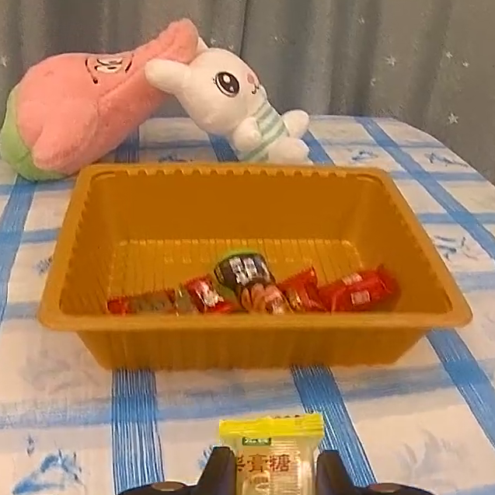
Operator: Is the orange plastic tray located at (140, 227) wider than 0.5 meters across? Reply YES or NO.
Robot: NO.
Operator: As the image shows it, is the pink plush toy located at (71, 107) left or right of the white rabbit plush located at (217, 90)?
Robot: left
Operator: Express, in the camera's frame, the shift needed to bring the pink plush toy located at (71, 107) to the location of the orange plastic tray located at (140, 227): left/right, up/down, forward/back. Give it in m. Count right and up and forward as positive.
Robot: +0.086, -0.131, -0.035
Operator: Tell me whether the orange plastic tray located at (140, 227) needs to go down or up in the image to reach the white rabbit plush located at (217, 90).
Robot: up
